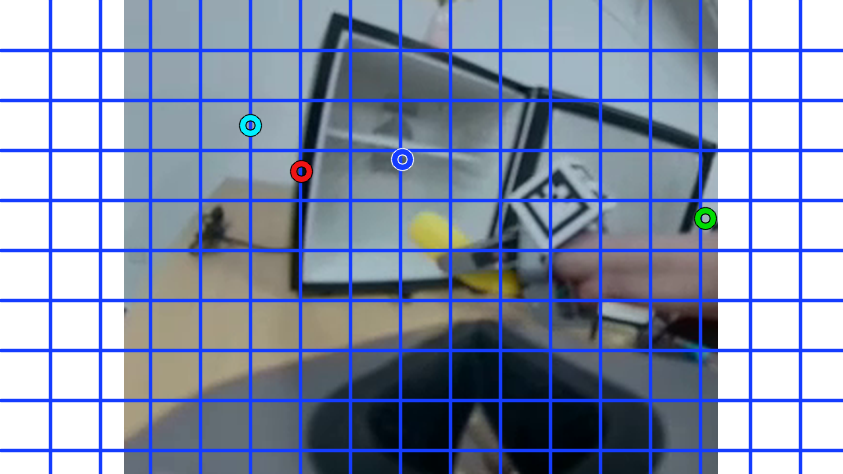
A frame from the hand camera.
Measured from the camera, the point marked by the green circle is 310.4 cm away.
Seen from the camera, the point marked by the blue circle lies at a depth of 70.3 cm.
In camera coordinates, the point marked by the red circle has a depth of 43.6 cm.
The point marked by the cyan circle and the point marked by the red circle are 73.6 cm apart.
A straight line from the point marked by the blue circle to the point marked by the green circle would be 480.5 cm long.
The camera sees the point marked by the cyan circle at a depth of 95.5 cm.
